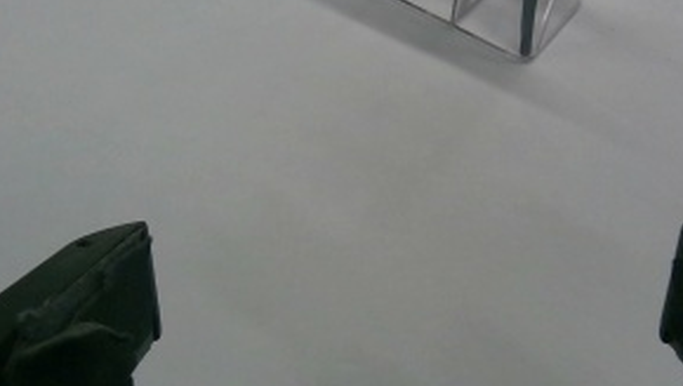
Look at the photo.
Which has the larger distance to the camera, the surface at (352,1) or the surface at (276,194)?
the surface at (352,1)
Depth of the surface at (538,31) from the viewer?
22.4 cm
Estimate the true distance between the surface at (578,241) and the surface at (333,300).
9.6 cm
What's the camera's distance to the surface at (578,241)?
19.2 cm
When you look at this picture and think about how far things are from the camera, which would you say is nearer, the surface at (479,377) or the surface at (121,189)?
the surface at (479,377)
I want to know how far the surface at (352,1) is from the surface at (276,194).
12.0 cm
